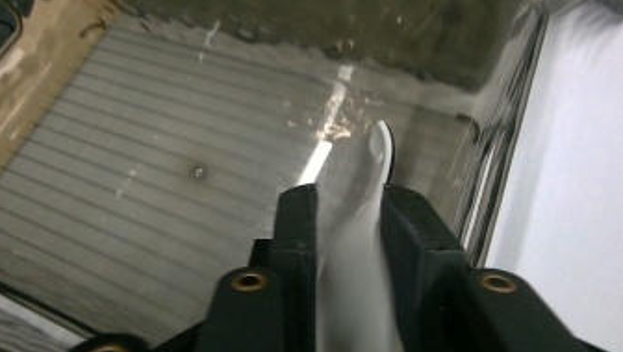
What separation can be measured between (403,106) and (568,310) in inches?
4.76

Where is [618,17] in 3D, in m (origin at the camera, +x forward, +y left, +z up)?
(0.222, -0.168, 0.087)

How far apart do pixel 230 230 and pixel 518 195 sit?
0.138 m

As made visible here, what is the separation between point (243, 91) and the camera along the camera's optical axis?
23.1 cm

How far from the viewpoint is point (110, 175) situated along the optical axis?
0.719 ft

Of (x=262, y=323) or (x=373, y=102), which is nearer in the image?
(x=262, y=323)

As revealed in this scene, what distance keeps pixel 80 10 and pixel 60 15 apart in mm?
14

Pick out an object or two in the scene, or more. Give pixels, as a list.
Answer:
- pale utensil handle (362,276)

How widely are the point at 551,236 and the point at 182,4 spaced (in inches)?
8.69

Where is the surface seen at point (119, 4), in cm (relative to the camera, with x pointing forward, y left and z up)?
(25.2, 11.8, 10.6)

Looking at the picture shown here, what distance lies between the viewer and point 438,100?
212 millimetres

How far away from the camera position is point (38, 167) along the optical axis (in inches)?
8.93

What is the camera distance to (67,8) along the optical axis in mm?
249

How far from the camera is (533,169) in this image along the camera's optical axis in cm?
19.2

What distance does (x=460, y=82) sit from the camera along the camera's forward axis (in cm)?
20.3

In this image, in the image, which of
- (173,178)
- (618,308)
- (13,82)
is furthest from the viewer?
(13,82)

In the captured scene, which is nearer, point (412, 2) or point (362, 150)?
point (412, 2)

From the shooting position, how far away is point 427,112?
0.211 m
